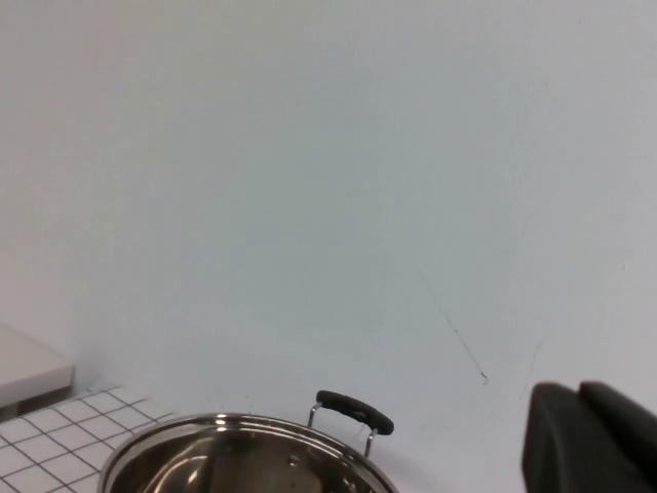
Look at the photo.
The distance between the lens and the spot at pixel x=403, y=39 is 0.62 m.
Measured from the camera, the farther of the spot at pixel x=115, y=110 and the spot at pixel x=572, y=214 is the spot at pixel x=115, y=110.
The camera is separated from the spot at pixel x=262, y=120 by 0.71 m.
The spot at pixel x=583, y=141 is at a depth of 0.55 m.
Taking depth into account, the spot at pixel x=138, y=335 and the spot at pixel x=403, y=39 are 0.51 m apart.
